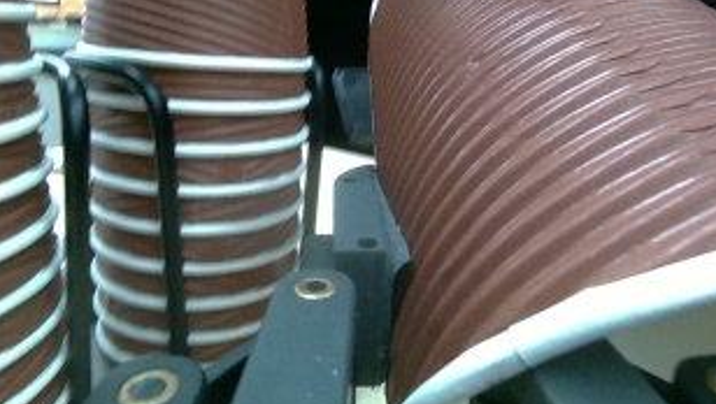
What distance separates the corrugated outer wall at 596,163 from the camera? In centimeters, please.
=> ~6.7 cm
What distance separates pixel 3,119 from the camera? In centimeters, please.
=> ~11.7 cm
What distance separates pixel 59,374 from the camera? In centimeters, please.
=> ~14.7 cm
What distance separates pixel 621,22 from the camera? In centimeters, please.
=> ~8.4 cm
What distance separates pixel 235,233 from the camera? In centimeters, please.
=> ~17.8 cm
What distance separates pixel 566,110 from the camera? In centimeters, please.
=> ~7.4 cm
